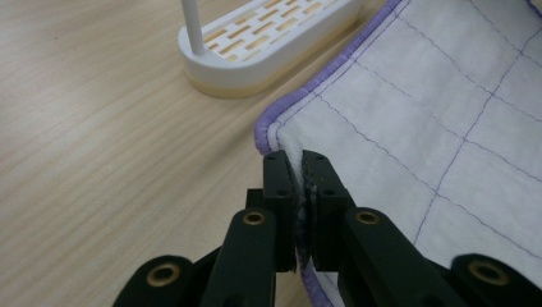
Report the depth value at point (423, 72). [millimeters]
184
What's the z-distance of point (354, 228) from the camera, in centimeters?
6.6
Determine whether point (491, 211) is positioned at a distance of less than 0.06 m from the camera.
no
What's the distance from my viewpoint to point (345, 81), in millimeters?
168
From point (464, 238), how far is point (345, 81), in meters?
0.102
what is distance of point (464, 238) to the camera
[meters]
0.116
